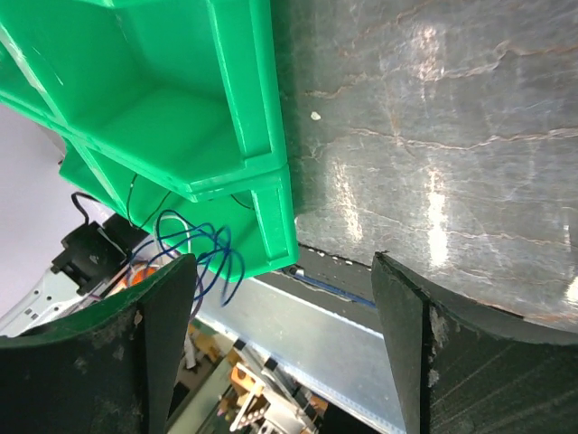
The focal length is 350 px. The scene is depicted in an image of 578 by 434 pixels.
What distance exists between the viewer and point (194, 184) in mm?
222

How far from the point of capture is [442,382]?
83 mm

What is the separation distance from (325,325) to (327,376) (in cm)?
23.9

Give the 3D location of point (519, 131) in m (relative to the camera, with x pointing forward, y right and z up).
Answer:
(0.162, 0.108, 0.040)

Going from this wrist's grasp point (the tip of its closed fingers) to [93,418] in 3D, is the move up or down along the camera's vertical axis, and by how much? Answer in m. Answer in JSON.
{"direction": "down", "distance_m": 0.023}

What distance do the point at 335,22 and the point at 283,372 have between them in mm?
832

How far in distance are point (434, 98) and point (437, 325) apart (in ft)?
0.42

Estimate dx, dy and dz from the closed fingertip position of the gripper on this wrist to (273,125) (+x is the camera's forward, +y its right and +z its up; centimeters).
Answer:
(5.9, -0.6, 7.3)

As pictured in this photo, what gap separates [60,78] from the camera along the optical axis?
25.4 cm

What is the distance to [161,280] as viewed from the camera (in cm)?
11.1

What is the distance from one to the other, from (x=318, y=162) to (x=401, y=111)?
8.1 centimetres

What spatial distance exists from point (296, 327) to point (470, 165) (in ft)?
1.41

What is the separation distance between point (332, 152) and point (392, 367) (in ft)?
0.51

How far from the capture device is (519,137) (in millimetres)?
164

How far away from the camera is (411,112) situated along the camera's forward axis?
188 millimetres

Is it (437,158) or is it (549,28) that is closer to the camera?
(549,28)

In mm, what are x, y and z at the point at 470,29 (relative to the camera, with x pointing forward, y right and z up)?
(145, 76, 78)

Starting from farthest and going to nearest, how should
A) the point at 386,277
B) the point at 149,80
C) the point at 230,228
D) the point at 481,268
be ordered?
1. the point at 230,228
2. the point at 149,80
3. the point at 481,268
4. the point at 386,277

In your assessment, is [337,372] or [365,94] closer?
[365,94]

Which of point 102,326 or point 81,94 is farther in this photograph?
point 81,94

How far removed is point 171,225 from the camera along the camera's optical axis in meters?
0.36

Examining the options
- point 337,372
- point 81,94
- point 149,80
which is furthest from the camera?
point 337,372

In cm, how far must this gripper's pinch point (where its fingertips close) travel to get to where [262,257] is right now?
17.6

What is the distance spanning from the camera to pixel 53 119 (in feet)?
0.95

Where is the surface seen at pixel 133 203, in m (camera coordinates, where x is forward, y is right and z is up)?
(0.358, -0.157, 0.014)

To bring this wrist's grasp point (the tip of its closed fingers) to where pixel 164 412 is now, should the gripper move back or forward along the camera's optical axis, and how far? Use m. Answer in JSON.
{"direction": "back", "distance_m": 0.039}

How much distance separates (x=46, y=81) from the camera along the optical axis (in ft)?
0.81
